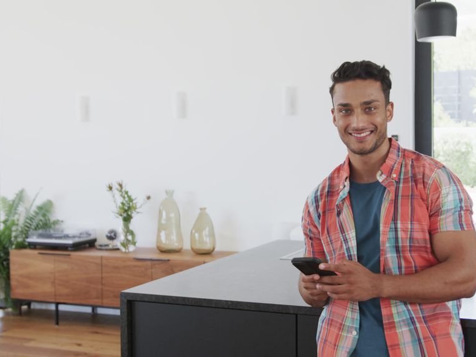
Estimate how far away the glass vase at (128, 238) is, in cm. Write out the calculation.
Edge pixels: (130, 220), (126, 252)
Physical span ≈ 24.5 cm
Span in the image = sqrt((130 - 126)^2 + (252 - 220)^2) = 32 px
Focal length ≈ 670 px
Depth = focal length * physical span / span in the image = 670 * 24.5 / 32 = 513.0 cm
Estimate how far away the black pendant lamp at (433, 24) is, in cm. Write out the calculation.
Edge pixels: (414, 21), (457, 21)
Physical span ≈ 19.3 cm
Span in the image = 457 - 414 = 43 px
Depth = focal length * physical span / span in the image = 670 * 19.3 / 43 = 300.7 cm
